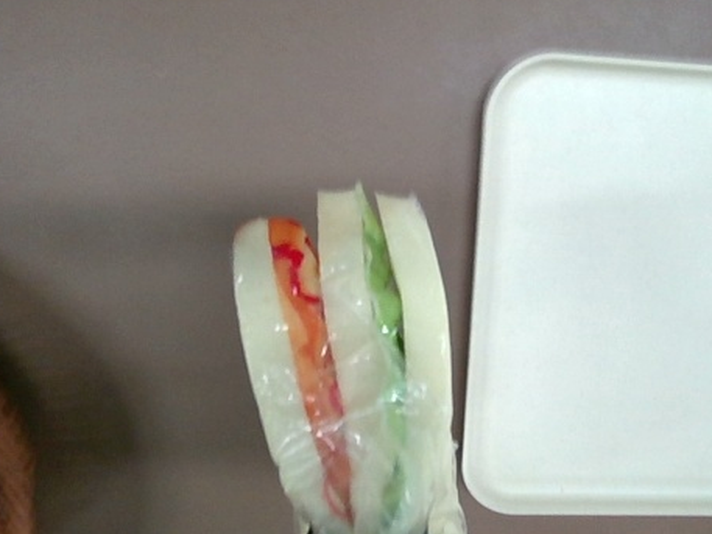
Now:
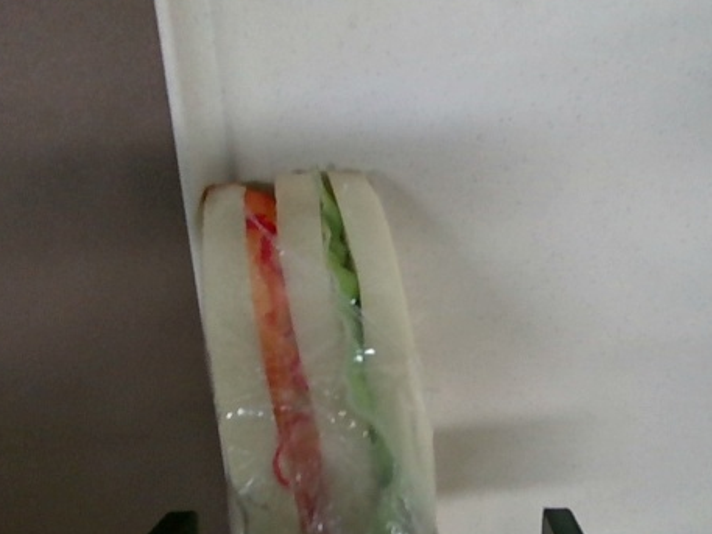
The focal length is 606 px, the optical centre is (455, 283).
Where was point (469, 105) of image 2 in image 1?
[621, 194]
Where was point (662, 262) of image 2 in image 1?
out of view
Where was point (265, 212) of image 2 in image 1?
moved
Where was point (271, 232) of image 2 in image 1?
moved
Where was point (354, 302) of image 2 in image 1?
moved
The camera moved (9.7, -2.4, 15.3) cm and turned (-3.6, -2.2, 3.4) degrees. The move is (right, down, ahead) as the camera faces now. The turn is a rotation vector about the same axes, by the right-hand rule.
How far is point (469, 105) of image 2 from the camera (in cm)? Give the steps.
Same point in image 1: (621, 194)
Lens distortion: small
With the camera's turn undone = (621, 194) rotated by (3.6, 2.2, -3.4) degrees = (642, 143)
Parallax in x = 642 - 469 = 173 px
Pixels from centre = 642 - 455 = 187 px
Depth = (focal length * move right - pixels from centre * move ahead) / parallax = (606 * 9.7 - 187 * 15.3) / 173 = (5878.2 - 2861.1) / 173 = 3017.1 / 173 = 17.4 cm
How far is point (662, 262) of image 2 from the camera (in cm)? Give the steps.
Same point in image 1: out of view, so can't triangulate
Depth: about 19.0 cm
